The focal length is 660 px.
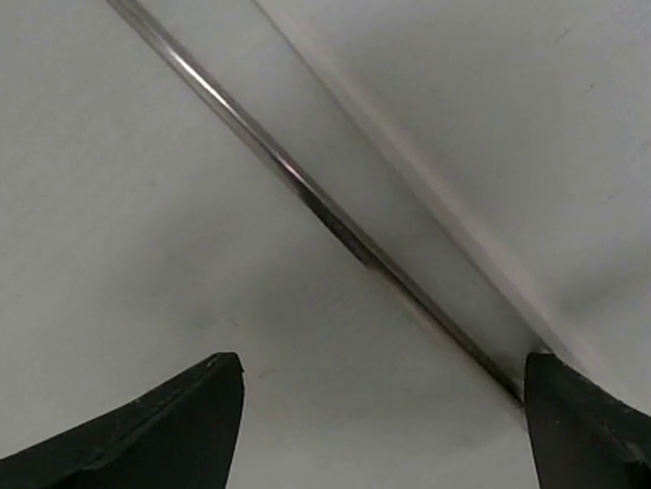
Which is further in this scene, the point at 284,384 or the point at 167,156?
the point at 284,384

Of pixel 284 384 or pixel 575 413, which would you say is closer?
pixel 575 413

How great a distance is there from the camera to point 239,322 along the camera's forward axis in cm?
15.9

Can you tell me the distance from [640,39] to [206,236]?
0.096m

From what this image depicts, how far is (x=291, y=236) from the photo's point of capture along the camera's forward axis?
145 millimetres

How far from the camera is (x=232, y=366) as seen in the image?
0.482ft

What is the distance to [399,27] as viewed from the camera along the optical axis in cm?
12.0

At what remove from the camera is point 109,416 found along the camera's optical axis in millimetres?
107

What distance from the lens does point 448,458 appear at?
0.163 meters

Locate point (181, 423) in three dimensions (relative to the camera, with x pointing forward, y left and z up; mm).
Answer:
(112, 24, -30)

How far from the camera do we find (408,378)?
0.506ft

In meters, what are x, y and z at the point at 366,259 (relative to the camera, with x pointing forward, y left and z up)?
(0.143, -0.009, -0.003)

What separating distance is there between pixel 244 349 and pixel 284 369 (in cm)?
1.1

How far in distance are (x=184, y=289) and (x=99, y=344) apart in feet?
0.107

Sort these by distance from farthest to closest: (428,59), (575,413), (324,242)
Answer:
(324,242) → (428,59) → (575,413)

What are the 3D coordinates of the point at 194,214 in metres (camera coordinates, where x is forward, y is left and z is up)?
(0.148, 0.028, 0.006)

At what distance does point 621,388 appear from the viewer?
141 mm

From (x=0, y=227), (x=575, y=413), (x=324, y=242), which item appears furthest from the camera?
(x=0, y=227)

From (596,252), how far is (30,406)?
159 mm

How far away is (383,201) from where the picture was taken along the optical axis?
0.445ft

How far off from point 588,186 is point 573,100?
0.056 feet

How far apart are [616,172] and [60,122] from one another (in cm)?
11.4

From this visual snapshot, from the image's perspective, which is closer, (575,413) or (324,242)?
(575,413)
